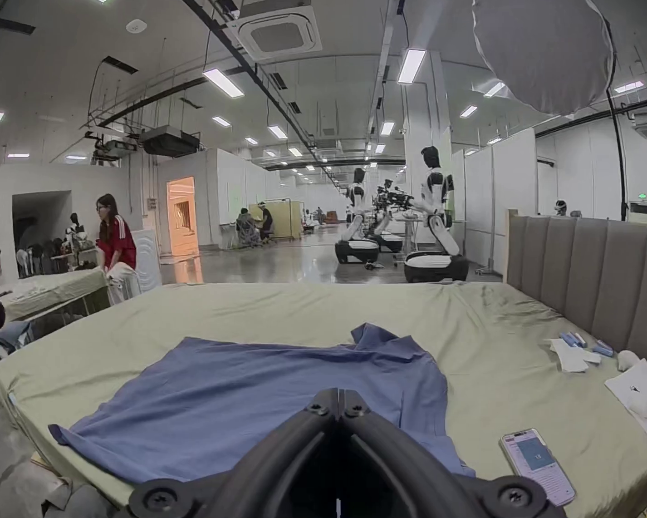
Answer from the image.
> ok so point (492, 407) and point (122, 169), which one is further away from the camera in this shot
point (122, 169)
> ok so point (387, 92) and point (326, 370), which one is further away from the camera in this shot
point (387, 92)
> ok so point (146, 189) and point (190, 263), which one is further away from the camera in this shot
point (146, 189)
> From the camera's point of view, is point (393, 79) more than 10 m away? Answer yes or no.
no
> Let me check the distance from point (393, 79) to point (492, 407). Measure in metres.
approx. 7.89 m
